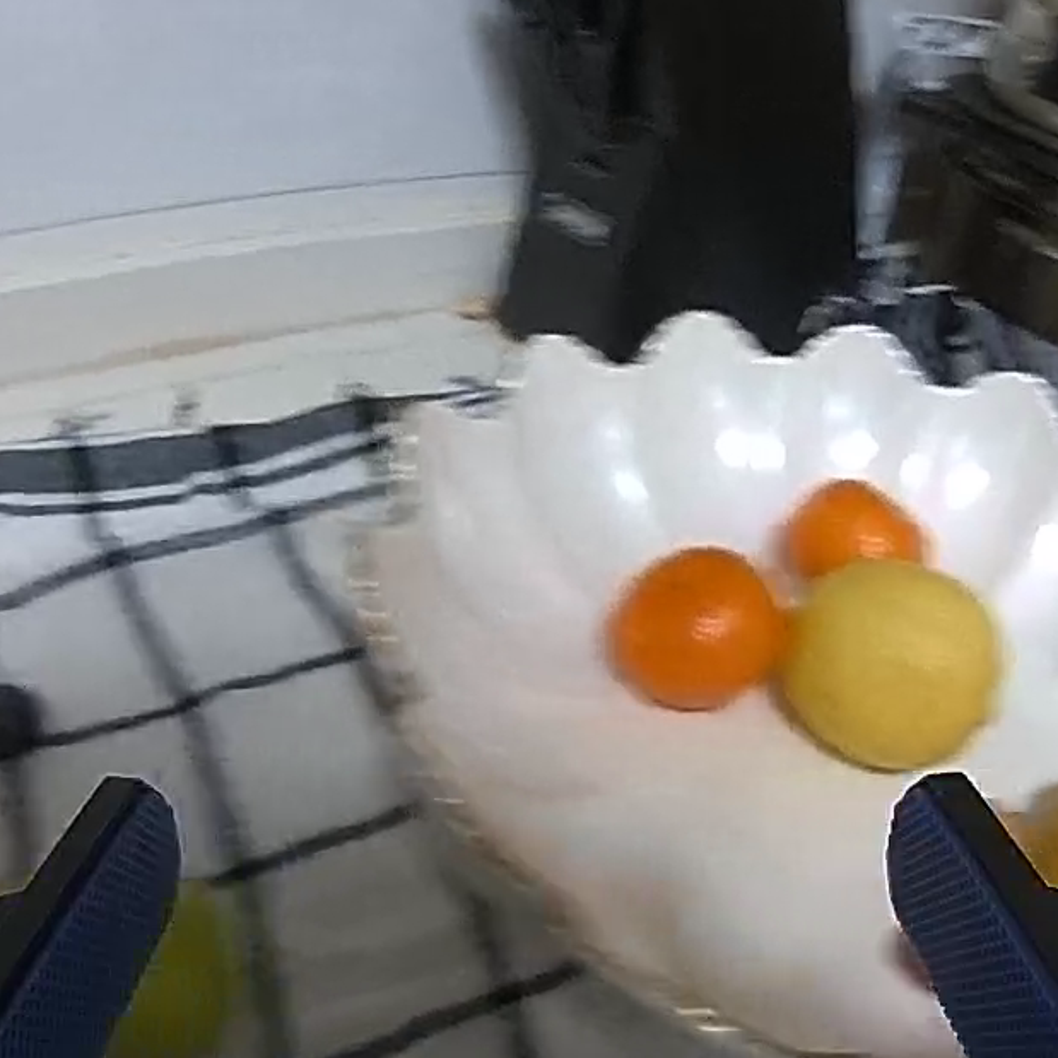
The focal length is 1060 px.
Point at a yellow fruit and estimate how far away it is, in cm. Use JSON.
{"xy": [891, 667], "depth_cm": 25.2}
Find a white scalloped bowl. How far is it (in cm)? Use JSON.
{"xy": [701, 853], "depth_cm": 25.1}
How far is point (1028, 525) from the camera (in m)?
0.343
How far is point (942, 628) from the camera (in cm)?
25.4
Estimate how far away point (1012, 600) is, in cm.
33.7
